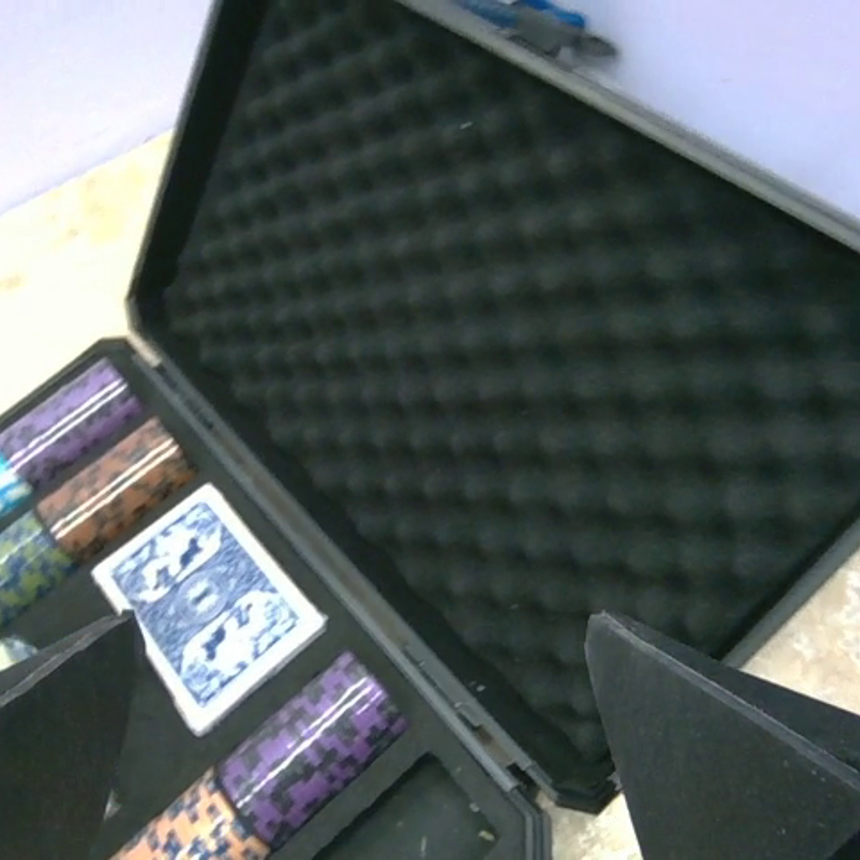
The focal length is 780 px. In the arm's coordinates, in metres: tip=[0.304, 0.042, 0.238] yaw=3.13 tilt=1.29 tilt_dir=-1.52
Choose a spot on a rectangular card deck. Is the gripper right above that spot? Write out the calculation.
Rectangular card deck: pixel (226, 617)
Where the gripper would land: (467, 769)
Error right in the image ≈ -0.096 m
Error up in the image ≈ 0.062 m
Image right, in the arm's axes = (cos(yaw), sin(yaw)) = (cos(3.13), sin(3.13)) = (-1.000, 0.012)
Image up, in the arm's axes = (-sin(yaw), cos(yaw)) = (-0.012, -1.000)
Move = error right · image right + error up · image up = -0.096 · (-1.000, 0.012) + 0.062 · (-0.012, -1.000) = (0.095, -0.063) m
Goal = tip + move = (0.304, 0.042) + (0.095, -0.063) = (0.399, -0.021) m
Length of the move = √(0.095² + (-0.063)²) = 0.114 m
Lined up (within 0.02 m)? 0.114 ≥ 0.02, so no
